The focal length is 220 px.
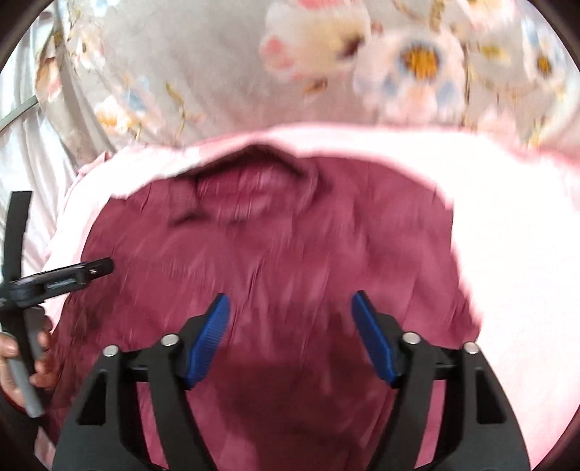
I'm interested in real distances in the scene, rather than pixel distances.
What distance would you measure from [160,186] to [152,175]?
0.388ft

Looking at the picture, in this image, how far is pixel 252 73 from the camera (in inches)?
12.15

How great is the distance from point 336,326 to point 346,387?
0.161 feet

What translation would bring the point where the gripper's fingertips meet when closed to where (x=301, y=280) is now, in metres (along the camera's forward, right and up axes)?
(0.062, 0.010, -0.004)

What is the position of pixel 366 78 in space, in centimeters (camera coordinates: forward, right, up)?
(29.3, 13.0, 26.1)

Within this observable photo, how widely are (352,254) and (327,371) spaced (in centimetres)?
10.2

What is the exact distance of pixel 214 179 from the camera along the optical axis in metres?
0.338

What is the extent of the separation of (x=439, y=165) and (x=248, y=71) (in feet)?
1.143

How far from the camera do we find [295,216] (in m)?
0.236

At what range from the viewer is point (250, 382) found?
0.136 m

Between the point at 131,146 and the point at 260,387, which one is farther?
the point at 131,146

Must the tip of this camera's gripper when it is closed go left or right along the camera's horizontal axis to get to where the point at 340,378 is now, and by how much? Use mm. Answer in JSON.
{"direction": "right", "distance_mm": 34}

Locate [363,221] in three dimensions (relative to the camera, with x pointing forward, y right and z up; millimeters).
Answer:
(207, 72, 12)

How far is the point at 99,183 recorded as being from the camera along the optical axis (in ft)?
1.300

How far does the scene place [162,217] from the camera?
30.8cm

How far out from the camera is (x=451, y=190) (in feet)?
0.769

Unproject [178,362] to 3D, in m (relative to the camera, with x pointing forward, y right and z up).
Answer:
(0.063, -0.039, -0.046)

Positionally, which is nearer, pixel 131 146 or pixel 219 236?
pixel 219 236

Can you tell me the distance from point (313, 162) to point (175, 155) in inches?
16.13

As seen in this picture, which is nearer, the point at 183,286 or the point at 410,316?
the point at 410,316

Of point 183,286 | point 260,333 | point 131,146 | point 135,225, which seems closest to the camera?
point 260,333

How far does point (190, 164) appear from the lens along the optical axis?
0.428 meters

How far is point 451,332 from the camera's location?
120 mm

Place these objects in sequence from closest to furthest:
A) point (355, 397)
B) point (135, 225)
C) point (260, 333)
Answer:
point (355, 397) < point (260, 333) < point (135, 225)

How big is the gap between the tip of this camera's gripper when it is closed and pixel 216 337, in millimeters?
52

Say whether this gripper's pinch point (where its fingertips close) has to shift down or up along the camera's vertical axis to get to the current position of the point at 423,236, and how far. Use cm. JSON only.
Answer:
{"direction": "up", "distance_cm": 3.4}

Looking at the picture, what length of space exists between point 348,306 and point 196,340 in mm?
124
